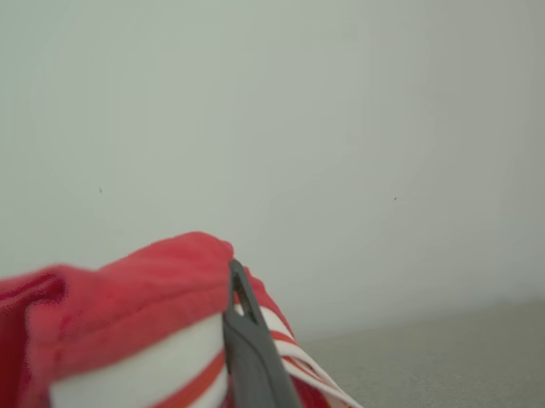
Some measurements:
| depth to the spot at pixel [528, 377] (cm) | 45.4 |
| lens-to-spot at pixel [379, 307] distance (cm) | 73.6 |
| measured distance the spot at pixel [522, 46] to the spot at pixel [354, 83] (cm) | 36.4 |
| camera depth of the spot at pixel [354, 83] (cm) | 64.6 |
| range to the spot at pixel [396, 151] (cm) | 69.3 |
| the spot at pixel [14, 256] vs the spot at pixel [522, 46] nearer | spot at pixel [14, 256] |
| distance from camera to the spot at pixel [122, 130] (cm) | 52.6 |
